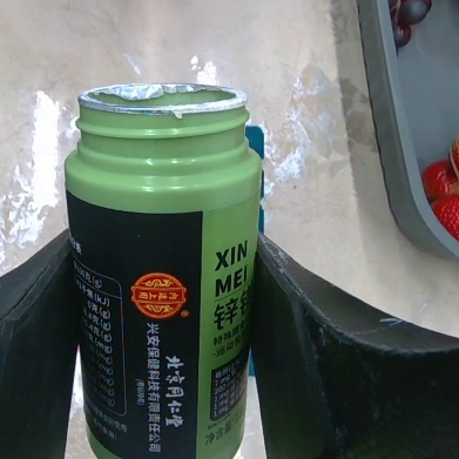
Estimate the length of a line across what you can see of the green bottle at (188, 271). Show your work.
True size ≈ 4.3 cm
Opposite edges: (75, 271), (252, 271)
Apparent size = 252 - 75 = 177 px
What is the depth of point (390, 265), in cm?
33.8
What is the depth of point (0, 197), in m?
0.34
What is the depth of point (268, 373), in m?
0.11
